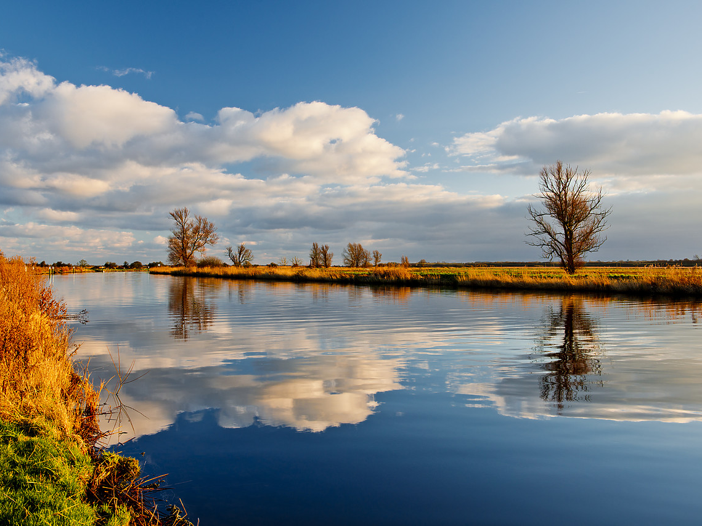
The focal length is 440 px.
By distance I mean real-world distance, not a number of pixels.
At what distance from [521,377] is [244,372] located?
5434 mm

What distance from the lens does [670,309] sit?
788 inches

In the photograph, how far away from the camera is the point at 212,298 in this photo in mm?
28557

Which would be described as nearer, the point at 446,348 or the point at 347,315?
the point at 446,348

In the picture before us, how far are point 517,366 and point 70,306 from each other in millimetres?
22599

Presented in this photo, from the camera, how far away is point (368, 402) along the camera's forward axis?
23.4 ft

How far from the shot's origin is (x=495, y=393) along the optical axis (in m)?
7.50

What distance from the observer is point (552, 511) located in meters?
4.08

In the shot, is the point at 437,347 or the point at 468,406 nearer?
the point at 468,406

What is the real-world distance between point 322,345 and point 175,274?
70435 mm

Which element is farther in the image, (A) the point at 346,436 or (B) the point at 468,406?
(B) the point at 468,406

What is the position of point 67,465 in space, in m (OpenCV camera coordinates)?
(-2.69, 1.92, 4.10)

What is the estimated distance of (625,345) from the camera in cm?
1162

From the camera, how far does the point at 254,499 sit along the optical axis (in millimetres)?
4227

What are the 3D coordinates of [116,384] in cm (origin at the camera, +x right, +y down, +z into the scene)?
(-444, 230, 821)

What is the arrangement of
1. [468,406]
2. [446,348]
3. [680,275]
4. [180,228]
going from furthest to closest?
[180,228] → [680,275] → [446,348] → [468,406]

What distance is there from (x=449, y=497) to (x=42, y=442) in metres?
4.14

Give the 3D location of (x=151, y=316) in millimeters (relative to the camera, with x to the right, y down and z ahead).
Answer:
(-8531, 2321, 18599)

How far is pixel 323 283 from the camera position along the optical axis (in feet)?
151

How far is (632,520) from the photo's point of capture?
3954mm

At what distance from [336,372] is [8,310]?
6050 millimetres

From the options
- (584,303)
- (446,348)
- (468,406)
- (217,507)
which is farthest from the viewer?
(584,303)

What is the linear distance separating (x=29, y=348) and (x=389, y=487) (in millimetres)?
6367
